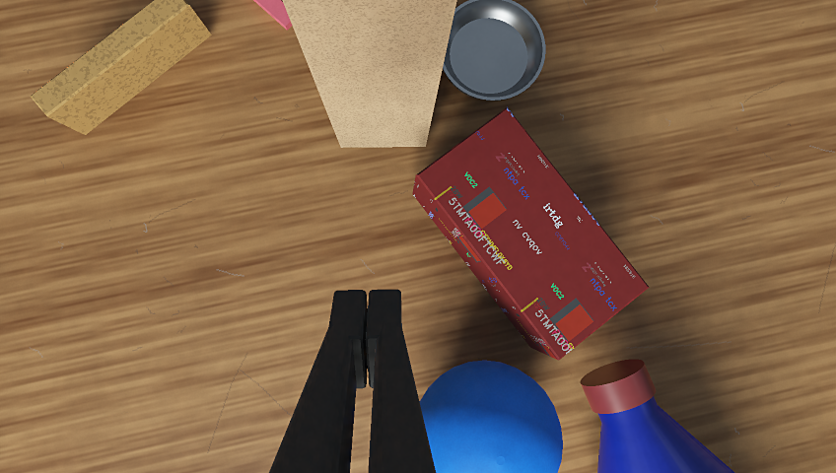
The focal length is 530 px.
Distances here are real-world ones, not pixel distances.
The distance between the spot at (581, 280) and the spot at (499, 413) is 0.067m.
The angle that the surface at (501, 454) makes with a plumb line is 83 degrees.
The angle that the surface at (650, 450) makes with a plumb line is 62 degrees.
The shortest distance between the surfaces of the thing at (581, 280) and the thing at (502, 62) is 0.016m.
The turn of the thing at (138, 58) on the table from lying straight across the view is 42 degrees.
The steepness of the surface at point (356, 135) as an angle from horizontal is 90 degrees.
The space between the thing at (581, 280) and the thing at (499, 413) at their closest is 0.013m.
